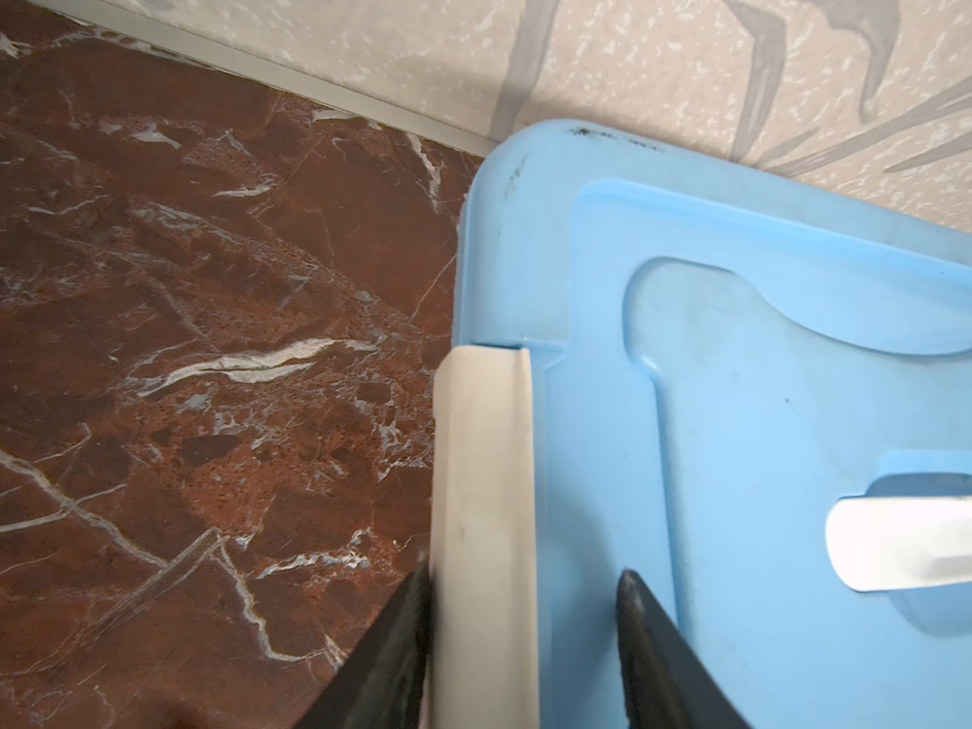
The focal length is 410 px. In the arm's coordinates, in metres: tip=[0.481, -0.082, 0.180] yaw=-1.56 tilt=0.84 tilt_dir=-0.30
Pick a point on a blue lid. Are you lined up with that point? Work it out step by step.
Blue lid: pixel (825, 379)
Where the gripper would land, going straight down: (519, 599)
Error right in the picture: about 0.109 m
Error up in the picture: about 0.057 m
Picture right, in the arm's axes = (cos(yaw), sin(yaw)) = (cos(-1.56), sin(-1.56)) = (0.011, -1.000)
Picture up, in the arm's axes = (-sin(yaw), cos(yaw)) = (1.000, 0.011)
Move = error right * picture right + error up * picture up = 0.109 * (0.011, -1.000) + 0.057 * (1.000, 0.011) = (0.058, -0.108) m
Target = tip + move = (0.481, -0.082) + (0.058, -0.108) = (0.539, -0.190) m
Length of the move = sqrt(0.058^2 + (-0.108)^2) = 0.123 m
Lined up (within 0.02 m)? 0.123 >= 0.02, so no
